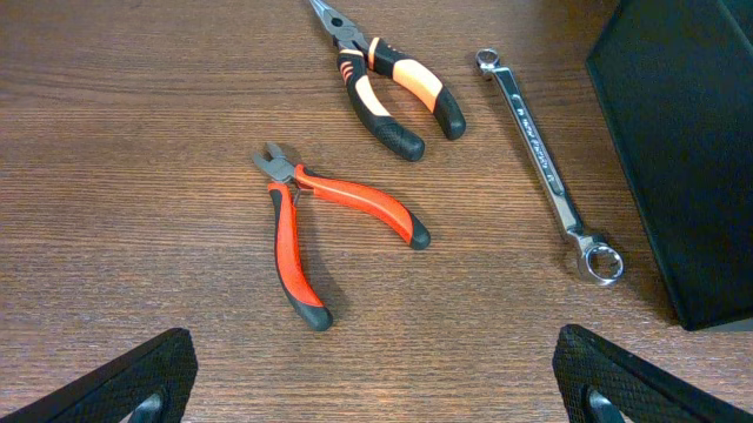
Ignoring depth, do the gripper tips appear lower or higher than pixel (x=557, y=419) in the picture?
higher
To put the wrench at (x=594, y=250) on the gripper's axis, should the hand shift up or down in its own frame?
down
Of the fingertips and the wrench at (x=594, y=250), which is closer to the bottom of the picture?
the fingertips
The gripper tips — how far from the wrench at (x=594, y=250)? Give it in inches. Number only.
5.6
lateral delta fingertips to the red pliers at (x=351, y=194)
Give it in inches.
left 0.5
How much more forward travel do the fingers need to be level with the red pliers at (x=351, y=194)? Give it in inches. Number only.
4.5
